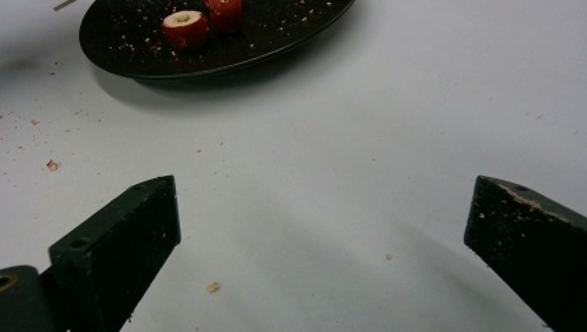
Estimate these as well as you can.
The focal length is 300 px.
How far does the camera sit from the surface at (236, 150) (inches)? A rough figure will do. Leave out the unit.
6
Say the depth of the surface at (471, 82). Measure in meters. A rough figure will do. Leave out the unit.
0.16
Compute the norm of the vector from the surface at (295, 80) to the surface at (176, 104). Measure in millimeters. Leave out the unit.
75
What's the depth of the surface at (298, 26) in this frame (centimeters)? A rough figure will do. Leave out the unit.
19
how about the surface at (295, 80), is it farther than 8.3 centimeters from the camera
Yes
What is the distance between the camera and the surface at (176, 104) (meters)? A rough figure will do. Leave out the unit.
0.19
